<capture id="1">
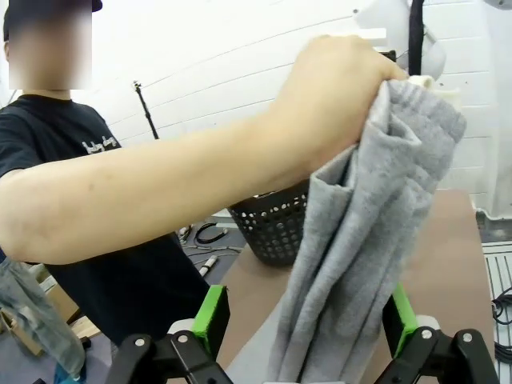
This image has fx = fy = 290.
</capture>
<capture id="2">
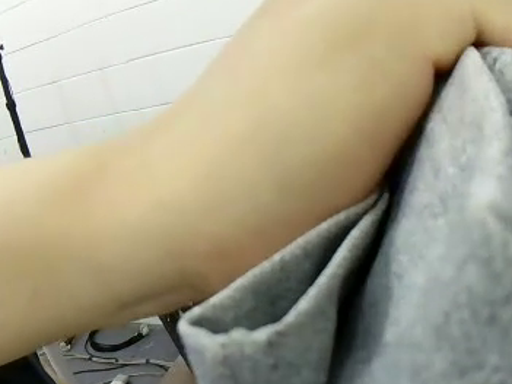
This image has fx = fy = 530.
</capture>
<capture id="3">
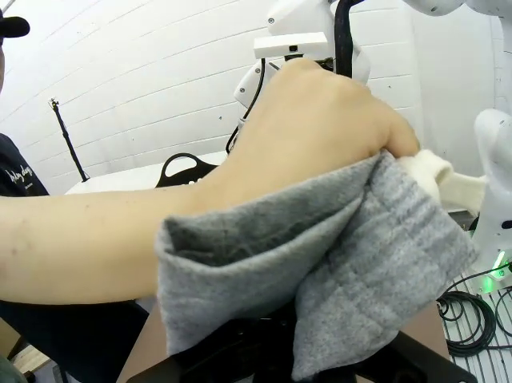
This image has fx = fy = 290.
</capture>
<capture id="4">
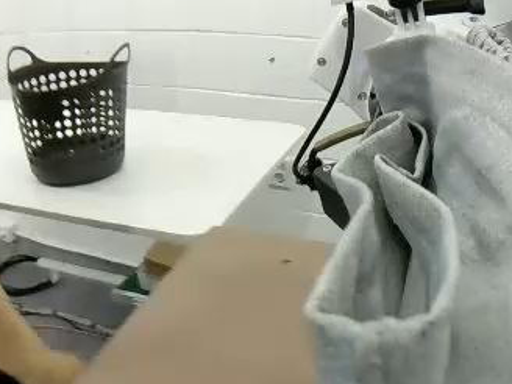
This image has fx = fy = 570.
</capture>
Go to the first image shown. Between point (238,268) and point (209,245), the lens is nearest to point (238,268).
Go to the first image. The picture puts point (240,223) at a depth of 57 centimetres.
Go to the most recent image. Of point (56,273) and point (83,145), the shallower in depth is point (83,145).
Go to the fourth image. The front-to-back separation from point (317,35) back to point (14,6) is 28 centimetres.
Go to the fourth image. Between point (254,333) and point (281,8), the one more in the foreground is point (254,333).
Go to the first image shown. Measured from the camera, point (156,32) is 186 centimetres away.
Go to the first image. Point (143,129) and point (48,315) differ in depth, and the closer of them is point (48,315).
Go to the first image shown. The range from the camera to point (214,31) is 170 centimetres.
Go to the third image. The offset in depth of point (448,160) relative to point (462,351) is 117 centimetres.
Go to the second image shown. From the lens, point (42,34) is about 206 centimetres away.
